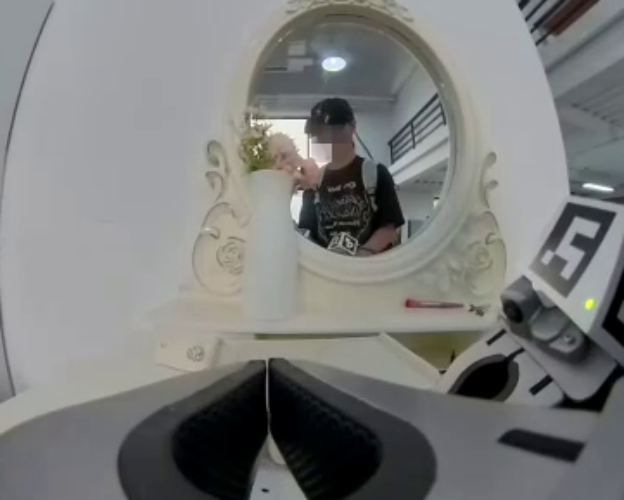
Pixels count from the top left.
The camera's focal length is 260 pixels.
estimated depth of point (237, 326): 0.368 m
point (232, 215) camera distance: 0.473 m
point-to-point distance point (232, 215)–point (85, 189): 0.393 m
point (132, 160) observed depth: 0.470 m
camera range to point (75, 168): 0.466 m
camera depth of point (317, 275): 0.497 m
